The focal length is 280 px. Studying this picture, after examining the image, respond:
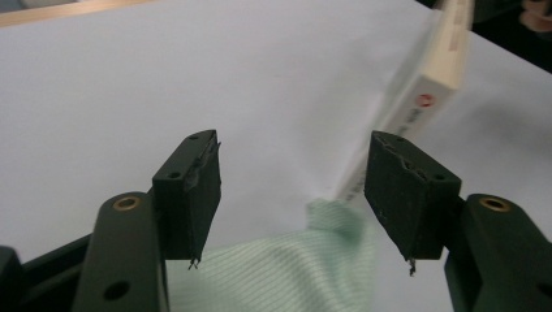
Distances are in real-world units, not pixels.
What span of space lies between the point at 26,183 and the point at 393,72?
37.8 cm

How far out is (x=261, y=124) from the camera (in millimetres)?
262

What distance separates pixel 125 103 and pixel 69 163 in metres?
0.07

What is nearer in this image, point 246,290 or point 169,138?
point 246,290

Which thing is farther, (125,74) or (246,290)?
(125,74)

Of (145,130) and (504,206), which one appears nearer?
(504,206)

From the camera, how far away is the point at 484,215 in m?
0.07

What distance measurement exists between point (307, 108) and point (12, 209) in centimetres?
24.2

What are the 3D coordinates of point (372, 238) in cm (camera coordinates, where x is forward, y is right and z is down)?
(21.0, 7.2, 6.1)

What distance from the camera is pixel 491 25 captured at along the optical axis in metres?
0.50

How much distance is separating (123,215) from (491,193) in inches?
11.81

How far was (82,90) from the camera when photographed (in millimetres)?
252

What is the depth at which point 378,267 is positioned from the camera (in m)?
0.20

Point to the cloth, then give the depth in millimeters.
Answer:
[287,273], 186 millimeters

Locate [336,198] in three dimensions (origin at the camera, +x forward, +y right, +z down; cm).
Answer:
(22.2, 4.7, 3.3)

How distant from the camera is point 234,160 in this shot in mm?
233

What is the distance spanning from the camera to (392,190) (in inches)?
3.55

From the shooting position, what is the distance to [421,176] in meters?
0.08
